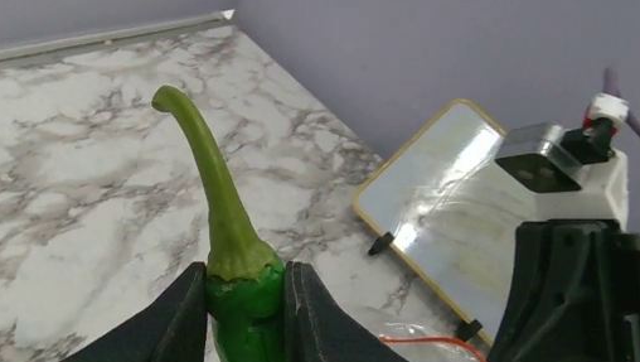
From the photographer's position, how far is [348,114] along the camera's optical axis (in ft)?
3.025

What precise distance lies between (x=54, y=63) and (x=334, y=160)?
400mm

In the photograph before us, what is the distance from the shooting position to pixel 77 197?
0.539 metres

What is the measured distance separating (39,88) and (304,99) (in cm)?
40.5

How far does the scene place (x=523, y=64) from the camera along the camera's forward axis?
77.3 centimetres

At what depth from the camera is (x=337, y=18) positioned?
0.894 metres

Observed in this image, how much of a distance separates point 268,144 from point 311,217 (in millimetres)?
129

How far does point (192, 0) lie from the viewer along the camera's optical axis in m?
0.881

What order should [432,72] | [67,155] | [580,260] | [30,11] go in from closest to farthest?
[580,260]
[67,155]
[30,11]
[432,72]

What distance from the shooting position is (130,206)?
1.851ft

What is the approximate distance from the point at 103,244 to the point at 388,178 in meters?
0.370

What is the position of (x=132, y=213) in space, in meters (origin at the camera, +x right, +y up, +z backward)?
(-0.198, -0.035, -0.560)

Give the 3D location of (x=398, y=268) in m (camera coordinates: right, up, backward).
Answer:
(0.101, -0.114, -0.716)

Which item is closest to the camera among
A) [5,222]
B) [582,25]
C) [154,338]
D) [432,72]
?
[154,338]

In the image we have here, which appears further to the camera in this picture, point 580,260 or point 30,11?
point 30,11

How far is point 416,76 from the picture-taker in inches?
33.73

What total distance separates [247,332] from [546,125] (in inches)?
10.14

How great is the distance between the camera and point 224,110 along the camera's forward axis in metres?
0.765

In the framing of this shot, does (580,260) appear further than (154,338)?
Yes

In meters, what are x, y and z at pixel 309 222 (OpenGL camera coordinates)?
(-0.015, -0.053, -0.690)

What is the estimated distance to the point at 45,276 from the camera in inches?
18.23

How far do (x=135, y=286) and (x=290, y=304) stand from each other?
426mm
